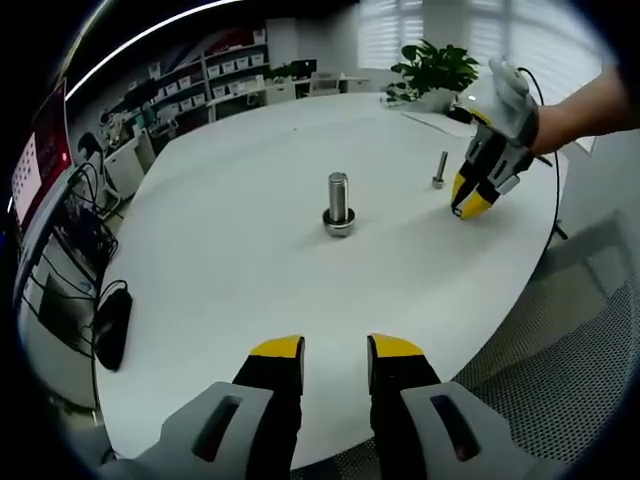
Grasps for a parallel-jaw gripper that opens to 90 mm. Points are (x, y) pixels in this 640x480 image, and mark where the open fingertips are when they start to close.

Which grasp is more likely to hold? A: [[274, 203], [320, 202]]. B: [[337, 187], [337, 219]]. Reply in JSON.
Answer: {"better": "B", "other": "misses"}

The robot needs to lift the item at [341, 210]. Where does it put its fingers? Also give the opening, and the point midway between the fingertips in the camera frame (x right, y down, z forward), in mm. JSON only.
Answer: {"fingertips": [[323, 204], [354, 201]], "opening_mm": 32, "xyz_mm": [7, -42, 217]}

